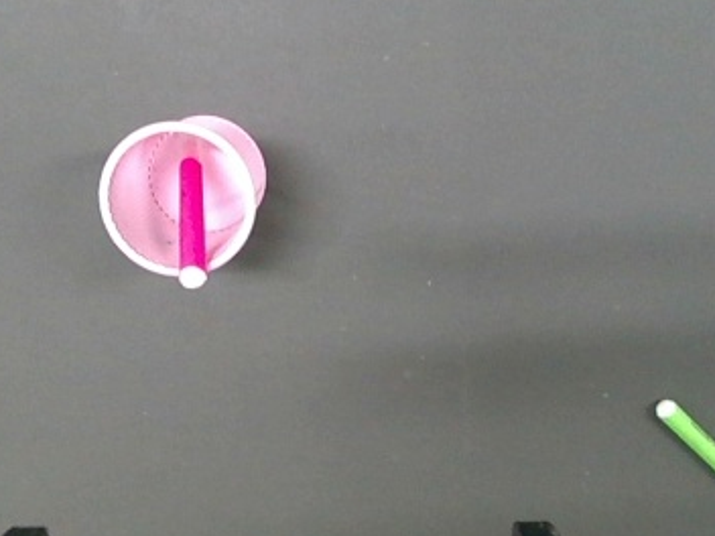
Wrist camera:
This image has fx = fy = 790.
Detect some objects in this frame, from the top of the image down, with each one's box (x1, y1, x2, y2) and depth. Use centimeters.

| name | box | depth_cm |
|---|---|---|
| pink cup | [100, 116, 266, 288] | 51.2 |
| pink marker | [179, 156, 207, 288] | 47.4 |

